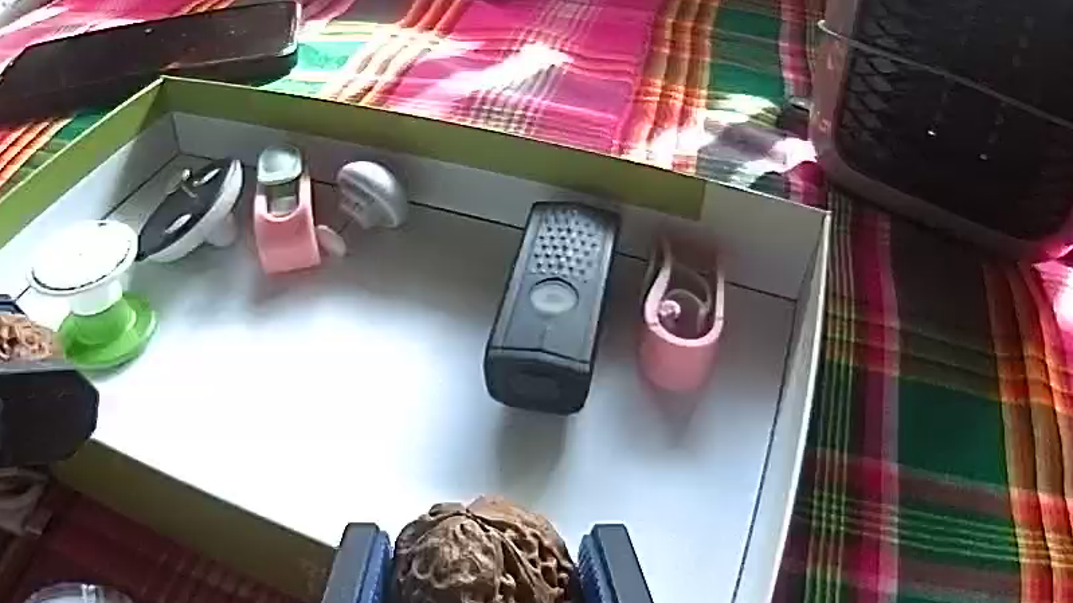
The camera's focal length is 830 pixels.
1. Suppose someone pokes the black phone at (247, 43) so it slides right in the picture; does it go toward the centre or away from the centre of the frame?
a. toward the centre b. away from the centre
a
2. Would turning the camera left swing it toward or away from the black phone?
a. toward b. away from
a
